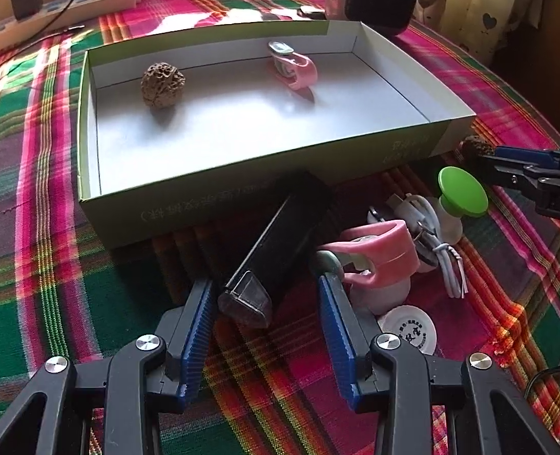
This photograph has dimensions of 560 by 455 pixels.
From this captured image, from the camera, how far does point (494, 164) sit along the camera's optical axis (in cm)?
17.4

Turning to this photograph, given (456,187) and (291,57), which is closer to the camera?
(456,187)

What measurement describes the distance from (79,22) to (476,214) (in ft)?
1.473

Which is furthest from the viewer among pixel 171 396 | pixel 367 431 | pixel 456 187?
pixel 456 187

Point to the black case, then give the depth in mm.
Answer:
(277, 243), 120 mm

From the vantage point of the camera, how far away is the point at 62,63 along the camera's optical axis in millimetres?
213

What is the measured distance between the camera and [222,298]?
106 mm

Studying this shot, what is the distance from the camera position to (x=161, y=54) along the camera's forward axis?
0.193 m

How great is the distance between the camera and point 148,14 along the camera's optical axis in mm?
287

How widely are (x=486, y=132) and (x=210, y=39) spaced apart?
257mm

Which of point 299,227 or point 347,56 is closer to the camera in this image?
point 299,227

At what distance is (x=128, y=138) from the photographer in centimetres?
16.7

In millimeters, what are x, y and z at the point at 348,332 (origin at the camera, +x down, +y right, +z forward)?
(30, 19, 84)

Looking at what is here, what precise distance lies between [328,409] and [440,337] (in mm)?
64

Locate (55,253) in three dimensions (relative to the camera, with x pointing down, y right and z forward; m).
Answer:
(0.015, -0.108, 0.124)

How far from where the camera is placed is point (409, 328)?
0.370 feet

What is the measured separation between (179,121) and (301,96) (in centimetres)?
9.0

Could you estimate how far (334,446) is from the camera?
3.96 inches
